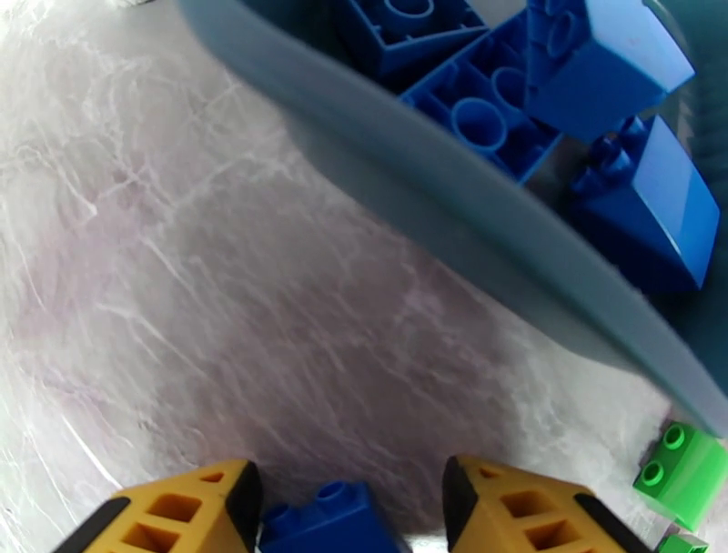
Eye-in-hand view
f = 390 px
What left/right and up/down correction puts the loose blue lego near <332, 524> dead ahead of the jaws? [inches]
0.3 left; 0.0 down
